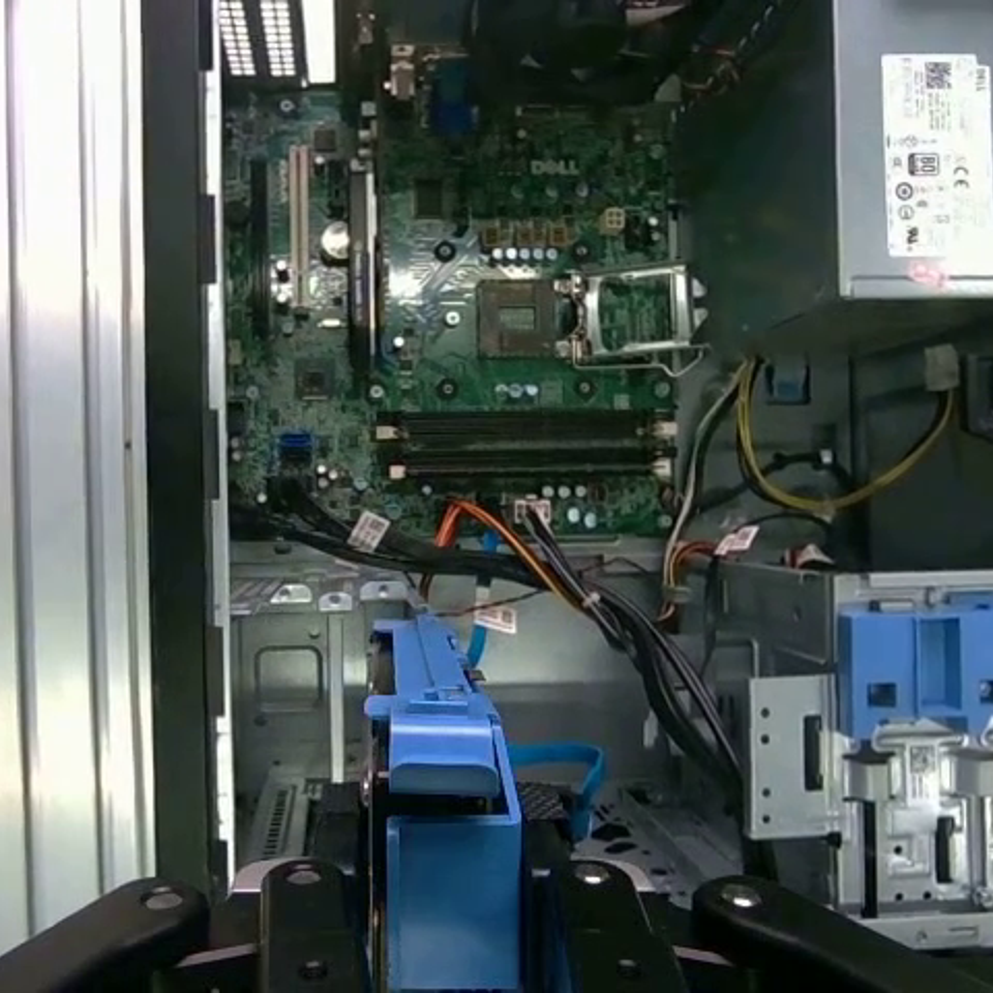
What's the distance to the white sticker at <934, 94> from the camera position? (in centimetres) Leave out the unit.

31.2

Is the white sticker at <934, 94>'s width under 7.5 centimetres?

Yes

What is the length of the white sticker at <934, 94> at its widest or tallest, whichever is longer? (in centimetres) Leave out the unit.

7.8

